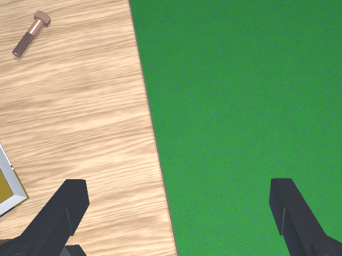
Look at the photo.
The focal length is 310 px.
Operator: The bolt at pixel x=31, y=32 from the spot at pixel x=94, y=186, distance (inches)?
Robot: 9.0 in
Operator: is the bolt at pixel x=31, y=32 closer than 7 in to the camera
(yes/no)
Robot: No
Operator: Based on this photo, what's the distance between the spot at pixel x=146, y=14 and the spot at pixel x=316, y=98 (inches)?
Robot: 31.2 in
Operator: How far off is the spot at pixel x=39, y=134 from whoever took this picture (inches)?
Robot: 15.7 in
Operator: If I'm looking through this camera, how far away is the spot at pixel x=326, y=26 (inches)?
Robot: 50.2 in
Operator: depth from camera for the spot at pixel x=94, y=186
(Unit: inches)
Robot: 14.6 in
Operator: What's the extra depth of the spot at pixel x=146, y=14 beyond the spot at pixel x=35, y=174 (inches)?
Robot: 38.9 in
